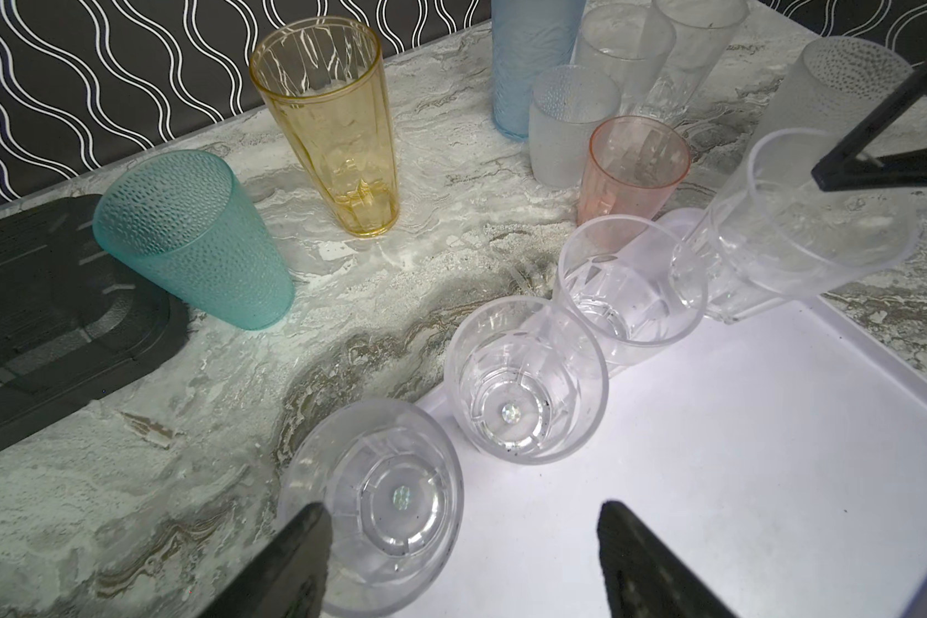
Input: What's the approach-axis offset to the tray located at [746, 458] from the fingertips, in centimetres?
Output: 12.0
Input: Is the gripper currently to the right of the tray located at [746, 458], so that it must move left?
Output: no
